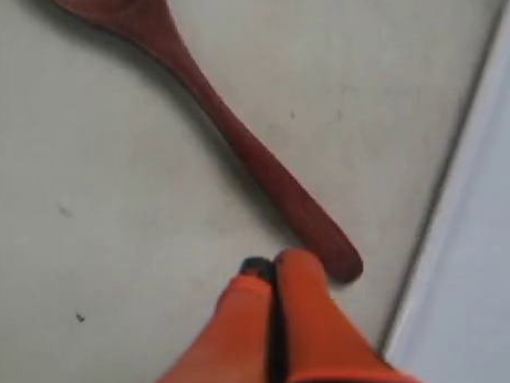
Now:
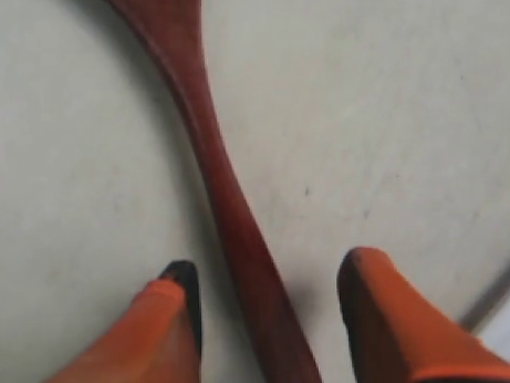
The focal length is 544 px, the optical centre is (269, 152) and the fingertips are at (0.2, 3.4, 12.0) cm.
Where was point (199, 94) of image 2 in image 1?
[191, 70]
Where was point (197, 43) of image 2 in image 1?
[177, 37]
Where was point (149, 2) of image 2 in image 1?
[139, 25]
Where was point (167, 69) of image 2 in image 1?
[165, 62]
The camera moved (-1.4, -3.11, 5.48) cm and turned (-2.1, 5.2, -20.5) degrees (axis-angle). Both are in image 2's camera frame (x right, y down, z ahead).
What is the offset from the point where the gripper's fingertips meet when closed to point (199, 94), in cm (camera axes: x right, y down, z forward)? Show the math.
In image 1: (191, 70)
Lens distortion: small
With the camera's turn undone = (191, 70) rotated by (2.1, -5.2, 20.5) degrees = (178, 17)
Disparity in y = 17 - 94 = -77 px
Pixels from centre = 17 - 152 = -135 px
Depth = (focal length * move down - pixels from centre * move ahead) / disparity = (544 * (-3.11) - (-135) * 5.48) / (-77) = (-1691.84 - (-739.8)) / (-77) = -952.04 / (-77) = 12.4 cm
Right of the camera = (x - centre x) * depth / focal length = (199 - 269) * 12.4 / 544 = -1.6 cm
Down from the camera = (y - centre y) * depth / focal length = (94 - 152) * 12.4 / 544 = -1.3 cm
From the fingertips = (right, down, depth) - fingertips = (-1.6, -1.3, 12.4) - (0.2, 3.4, 12.0) = (-1.8, -4.7, 0.4) cm
Is that point where the fingertips would close? no
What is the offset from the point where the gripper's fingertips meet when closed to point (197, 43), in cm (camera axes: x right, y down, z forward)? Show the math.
In image 1: (177, 37)
Lens distortion: small
With the camera's turn undone = (177, 37) rotated by (2.1, -5.2, 20.5) degrees = (177, -20)
Disparity in y = -20 - 43 = -63 px
Pixels from centre = -20 - 152 = -172 px
Depth = (focal length * move down - pixels from centre * move ahead) / disparity = (544 * (-3.11) - (-172) * 5.48) / (-63) = (-1691.84 - (-942.56)) / (-63) = -749.28 / (-63) = 11.9 cm
Right of the camera = (x - centre x) * depth / focal length = (197 - 269) * 11.9 / 544 = -1.6 cm
Down from the camera = (y - centre y) * depth / focal length = (43 - 152) * 11.9 / 544 = -2.4 cm
From the fingertips = (right, down, depth) - fingertips = (-1.6, -2.4, 11.9) - (0.2, 3.4, 12.0) = (-1.8, -5.8, -0.1) cm
Is that point where the fingertips would close? no
